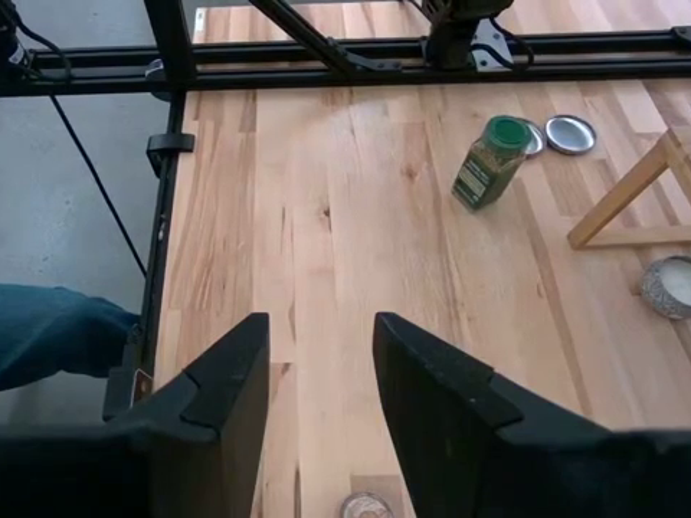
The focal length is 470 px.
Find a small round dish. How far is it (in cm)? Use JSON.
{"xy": [683, 285], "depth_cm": 45.3}
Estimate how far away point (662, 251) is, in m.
0.507
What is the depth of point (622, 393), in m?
0.437
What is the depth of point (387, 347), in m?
0.102
